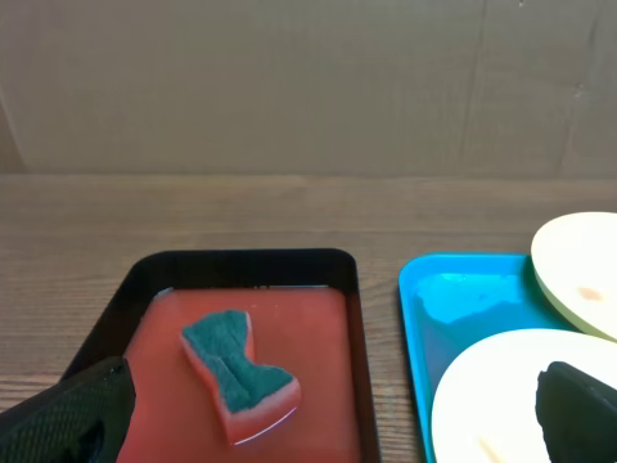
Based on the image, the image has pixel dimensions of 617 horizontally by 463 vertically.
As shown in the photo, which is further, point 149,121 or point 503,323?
point 149,121

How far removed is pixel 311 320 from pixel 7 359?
23.1 centimetres

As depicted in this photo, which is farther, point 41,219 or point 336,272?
point 41,219

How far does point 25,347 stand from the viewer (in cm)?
33.6

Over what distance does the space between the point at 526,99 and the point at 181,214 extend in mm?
478

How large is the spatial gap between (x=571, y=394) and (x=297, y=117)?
1.791 feet

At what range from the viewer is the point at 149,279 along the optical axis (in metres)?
0.364

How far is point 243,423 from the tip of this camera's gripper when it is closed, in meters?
0.158

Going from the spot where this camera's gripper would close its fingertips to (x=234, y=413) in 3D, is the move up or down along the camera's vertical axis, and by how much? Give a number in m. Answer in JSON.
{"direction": "down", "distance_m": 0.064}

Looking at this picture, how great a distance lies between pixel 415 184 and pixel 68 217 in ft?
1.471

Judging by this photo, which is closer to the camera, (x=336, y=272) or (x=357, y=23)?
(x=336, y=272)

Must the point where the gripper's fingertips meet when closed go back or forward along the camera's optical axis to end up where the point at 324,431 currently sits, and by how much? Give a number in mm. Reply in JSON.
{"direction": "forward", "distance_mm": 162}

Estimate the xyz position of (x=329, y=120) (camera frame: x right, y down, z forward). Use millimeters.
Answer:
(31, -155, 584)

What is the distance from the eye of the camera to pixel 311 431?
0.845 ft

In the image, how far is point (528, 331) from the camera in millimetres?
289

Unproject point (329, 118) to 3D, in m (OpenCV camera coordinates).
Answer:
(0.031, -0.157, 0.583)

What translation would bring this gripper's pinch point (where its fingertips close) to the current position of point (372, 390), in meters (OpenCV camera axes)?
(0.034, 0.065, 0.163)

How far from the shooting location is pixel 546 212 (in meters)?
0.496

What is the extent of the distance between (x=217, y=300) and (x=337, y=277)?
0.106 metres

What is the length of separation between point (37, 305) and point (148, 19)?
1.224 feet

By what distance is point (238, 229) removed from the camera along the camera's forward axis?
487 millimetres

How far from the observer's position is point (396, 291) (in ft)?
1.241

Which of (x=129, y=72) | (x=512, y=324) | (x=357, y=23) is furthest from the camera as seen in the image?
(x=129, y=72)

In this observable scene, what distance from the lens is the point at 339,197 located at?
55.0 cm

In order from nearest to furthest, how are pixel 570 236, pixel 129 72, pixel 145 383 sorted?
pixel 145 383 → pixel 570 236 → pixel 129 72

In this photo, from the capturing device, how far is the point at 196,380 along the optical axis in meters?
0.296

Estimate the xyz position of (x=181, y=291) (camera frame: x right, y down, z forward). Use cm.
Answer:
(-11.2, 5.3, 38.0)
